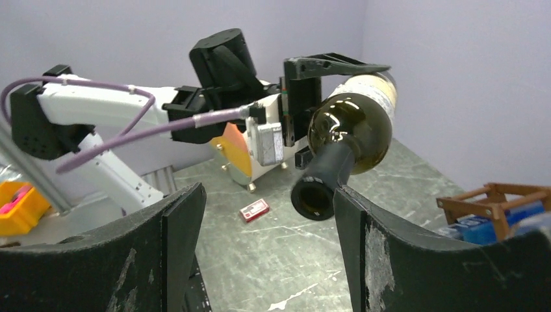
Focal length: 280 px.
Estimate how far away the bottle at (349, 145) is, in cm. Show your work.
True size ≈ 6.8 cm
Edge pixels: (308, 134), (384, 155)
Size in pixels = √((384 - 308)² + (155 - 134)²) = 79 px
Depth = focal length × true size / size in pixels = 280 × 6.8 / 79 = 24.1 cm
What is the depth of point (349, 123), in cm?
22.7
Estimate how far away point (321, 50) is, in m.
0.908
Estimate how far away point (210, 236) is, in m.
0.698
